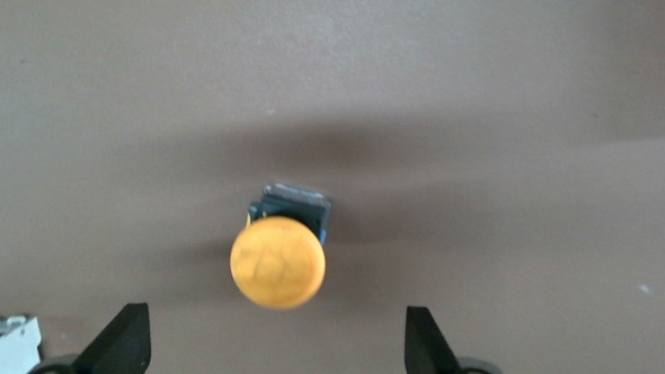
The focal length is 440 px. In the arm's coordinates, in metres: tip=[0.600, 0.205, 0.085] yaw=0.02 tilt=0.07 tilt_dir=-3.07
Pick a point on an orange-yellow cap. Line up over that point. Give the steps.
Orange-yellow cap: pixel (276, 263)
Spot straight below the gripper: (285, 303)
Offset right in the image ≈ -0.003 m
Offset up in the image ≈ 0.017 m
Image right, in the arm's axes = (cos(yaw), sin(yaw)) = (cos(0.02), sin(0.02)) = (1.000, 0.020)
Image up, in the arm's axes = (-sin(yaw), cos(yaw)) = (-0.020, 1.000)
Move = offset right × image right + offset up × image up = -0.003 × (1.000, 0.020) + 0.017 × (-0.020, 1.000) = (-0.003, 0.017) m
Goal = tip + move = (0.600, 0.205) + (-0.003, 0.017) = (0.597, 0.222) m
Distance to move = √((-0.003)² + 0.017²) = 0.017 m
Already lined up (within 0.02 m)? 0.017 < 0.02, so yes
